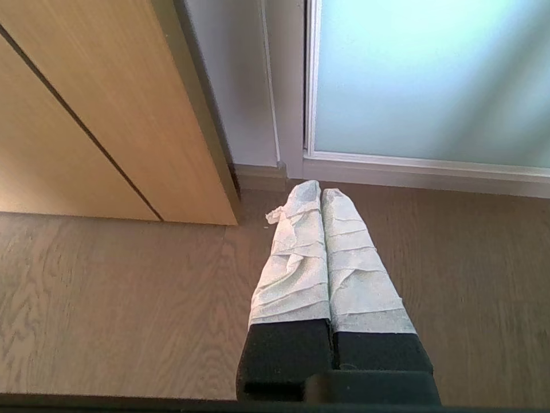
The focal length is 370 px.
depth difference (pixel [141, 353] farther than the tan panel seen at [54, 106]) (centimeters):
20.4
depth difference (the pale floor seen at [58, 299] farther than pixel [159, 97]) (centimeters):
27.8
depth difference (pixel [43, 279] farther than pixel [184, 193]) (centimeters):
9.3
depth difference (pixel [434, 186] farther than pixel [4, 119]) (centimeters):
29.8
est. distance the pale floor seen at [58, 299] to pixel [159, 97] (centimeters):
47.6
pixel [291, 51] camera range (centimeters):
47.7
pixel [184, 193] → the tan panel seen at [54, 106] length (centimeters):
22.1
